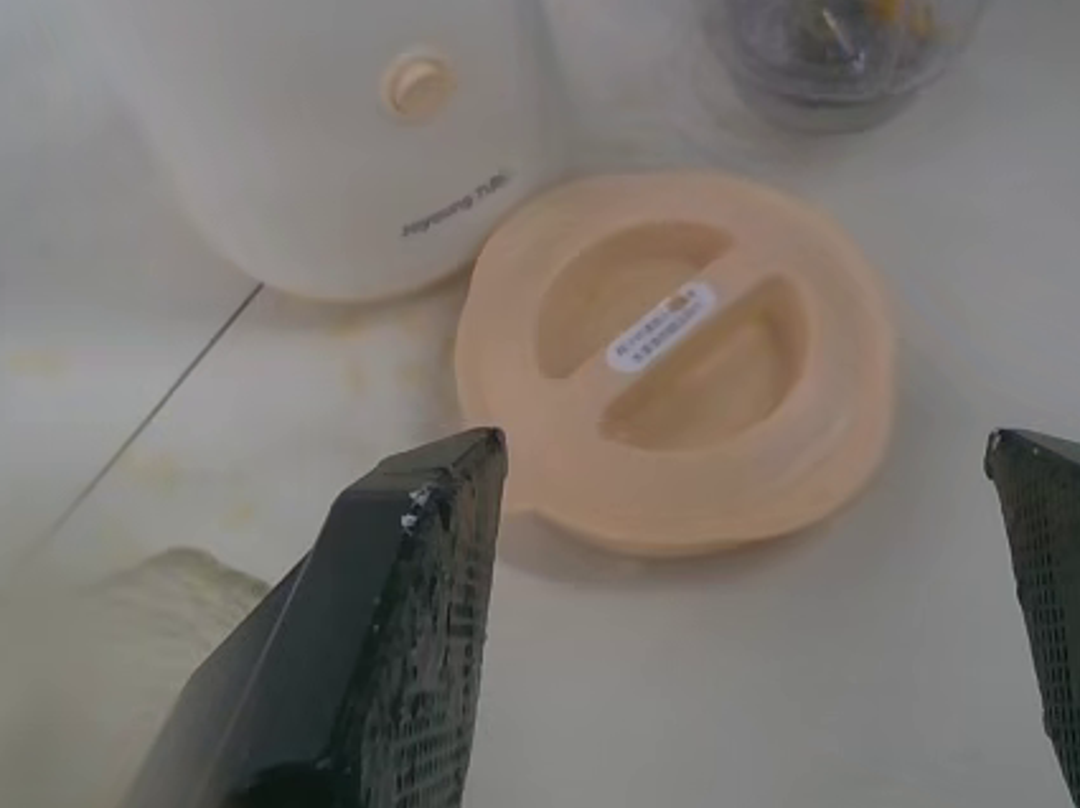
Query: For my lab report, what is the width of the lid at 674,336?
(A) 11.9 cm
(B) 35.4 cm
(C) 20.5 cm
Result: A
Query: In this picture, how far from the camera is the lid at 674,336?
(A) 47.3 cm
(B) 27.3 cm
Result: B
